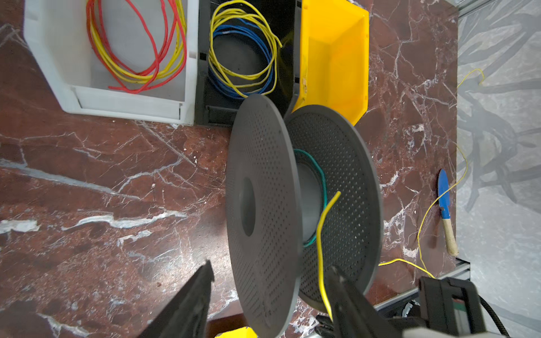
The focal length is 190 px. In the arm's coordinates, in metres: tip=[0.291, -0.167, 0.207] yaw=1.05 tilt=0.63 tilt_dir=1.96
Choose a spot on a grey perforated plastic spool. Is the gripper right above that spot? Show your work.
Grey perforated plastic spool: pixel (254, 234)
Going straight down, the gripper lands at: (210, 208)
Gap right in the picture ≈ 0.017 m
Gap up in the picture ≈ 0.001 m
Picture right, in the arm's axes = (cos(yaw), sin(yaw)) = (cos(1.05), sin(1.05)) = (0.498, 0.867)
Picture up, in the arm's axes = (-sin(yaw), cos(yaw)) = (-0.867, 0.498)
Move = gap right * picture right + gap up * picture up = 0.017 * (0.498, 0.867) + 0.001 * (-0.867, 0.498) = (0.008, 0.015) m
Target = tip + move = (0.291, -0.167) + (0.008, 0.015) = (0.299, -0.152) m
Length of the move = sqrt(0.008^2 + 0.015^2) = 0.017 m
Lined up (within 0.02 m)? 0.017 < 0.02, so yes
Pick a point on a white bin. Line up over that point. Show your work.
White bin: pixel (77, 76)
Going straight down, the gripper lands at: (210, 208)
Gap right in the picture ≈ -0.134 m
Gap up in the picture ≈ 0.140 m
Picture right, in the arm's axes = (cos(yaw), sin(yaw)) = (cos(1.05), sin(1.05)) = (0.498, 0.867)
Picture up, in the arm's axes = (-sin(yaw), cos(yaw)) = (-0.867, 0.498)
Move = gap right * picture right + gap up * picture up = -0.134 * (0.498, 0.867) + 0.140 * (-0.867, 0.498) = (-0.188, -0.046) m
Target = tip + move = (0.291, -0.167) + (-0.188, -0.046) = (0.103, -0.213) m
Length of the move = sqrt((-0.188)^2 + (-0.046)^2) = 0.194 m
Already lined up (within 0.02 m)? 0.194 >= 0.02, so no
